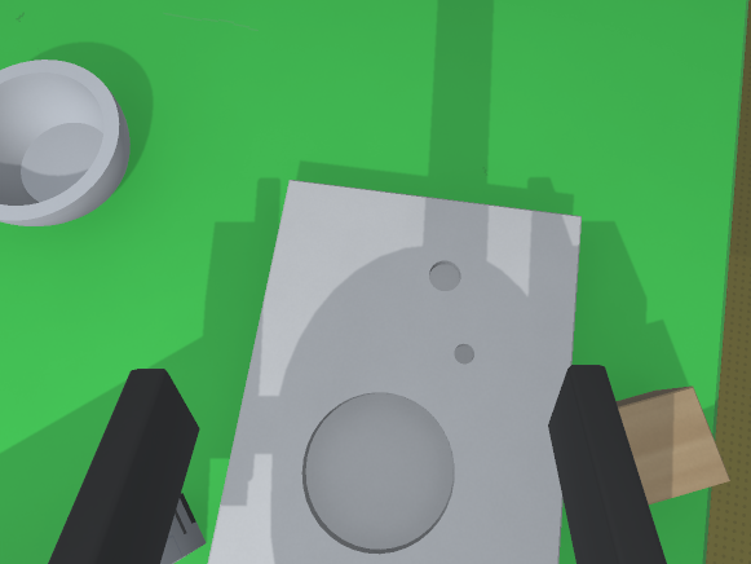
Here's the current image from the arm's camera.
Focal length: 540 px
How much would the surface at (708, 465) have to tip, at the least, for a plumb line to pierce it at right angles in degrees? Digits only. 0
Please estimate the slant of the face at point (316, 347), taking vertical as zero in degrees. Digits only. 90
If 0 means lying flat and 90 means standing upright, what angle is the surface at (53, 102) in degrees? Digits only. 62
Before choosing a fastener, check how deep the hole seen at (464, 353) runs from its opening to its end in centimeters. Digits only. 0.5
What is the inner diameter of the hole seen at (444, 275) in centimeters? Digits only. 1.0
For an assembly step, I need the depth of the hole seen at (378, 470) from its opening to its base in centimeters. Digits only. 0.5
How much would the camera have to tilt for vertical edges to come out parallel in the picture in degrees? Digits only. 75
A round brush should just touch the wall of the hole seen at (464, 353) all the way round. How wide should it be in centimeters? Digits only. 0.6
